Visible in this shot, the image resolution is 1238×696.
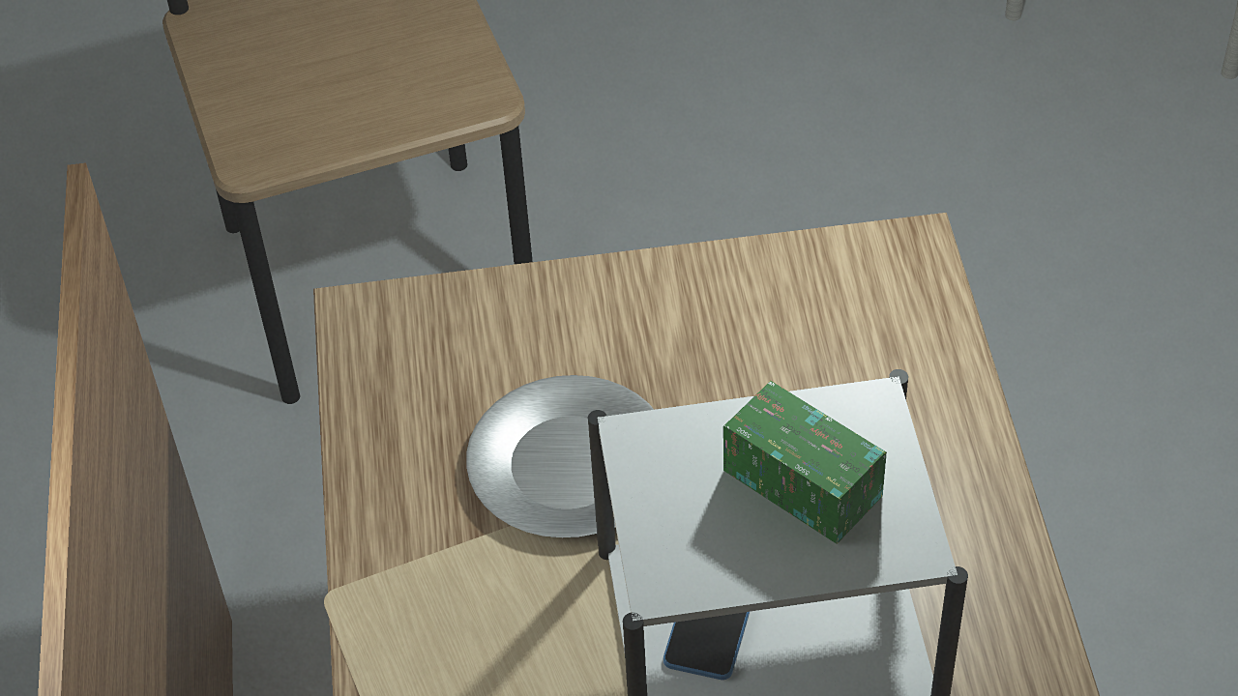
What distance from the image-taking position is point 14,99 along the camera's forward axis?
3.697m

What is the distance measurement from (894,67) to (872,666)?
5.760ft

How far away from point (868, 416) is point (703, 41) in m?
1.787

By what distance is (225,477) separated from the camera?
314.9cm

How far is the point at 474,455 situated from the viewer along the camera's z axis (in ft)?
7.526

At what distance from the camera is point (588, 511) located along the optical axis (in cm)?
225.1

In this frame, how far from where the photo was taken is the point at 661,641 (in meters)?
2.140

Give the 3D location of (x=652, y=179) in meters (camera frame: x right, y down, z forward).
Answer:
(0.054, -0.276, 3.512)

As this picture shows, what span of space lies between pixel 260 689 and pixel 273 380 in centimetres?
54.6

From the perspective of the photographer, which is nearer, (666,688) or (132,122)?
(666,688)

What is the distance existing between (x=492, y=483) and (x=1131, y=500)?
1.168 meters

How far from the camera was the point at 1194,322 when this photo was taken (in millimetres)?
3269

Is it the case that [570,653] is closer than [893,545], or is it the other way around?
[893,545]

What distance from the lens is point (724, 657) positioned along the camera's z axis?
211.5cm

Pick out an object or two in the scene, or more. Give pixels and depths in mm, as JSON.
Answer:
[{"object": "plate", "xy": [544, 452], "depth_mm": 2309}]

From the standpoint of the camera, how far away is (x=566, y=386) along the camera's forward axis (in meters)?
2.353

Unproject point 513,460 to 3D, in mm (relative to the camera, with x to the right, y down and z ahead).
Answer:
(-113, 121, 2303)

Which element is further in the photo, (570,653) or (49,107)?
(49,107)
